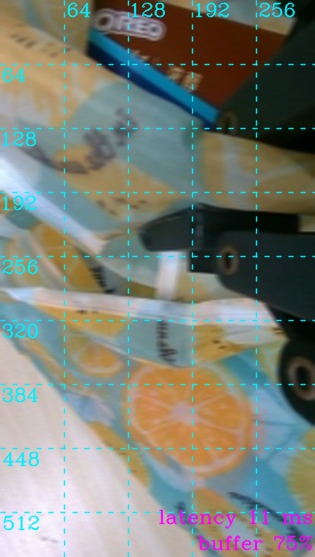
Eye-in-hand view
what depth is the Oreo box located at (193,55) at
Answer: Estimated at 15.3 cm.
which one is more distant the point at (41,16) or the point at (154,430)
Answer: The point at (154,430), it's more distant.
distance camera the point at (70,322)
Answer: That's 15.8 cm.
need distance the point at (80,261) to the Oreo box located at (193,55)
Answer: I'd say 10.4 cm.
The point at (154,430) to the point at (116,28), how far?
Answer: I get 17.7 cm.
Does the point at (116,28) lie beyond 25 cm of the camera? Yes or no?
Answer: no
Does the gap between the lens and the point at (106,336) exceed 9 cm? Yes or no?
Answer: yes
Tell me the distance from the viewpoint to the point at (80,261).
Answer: Close to 17.0 cm.
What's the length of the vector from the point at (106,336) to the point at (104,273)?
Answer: Close to 3.0 cm.
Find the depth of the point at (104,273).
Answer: About 16.9 cm.
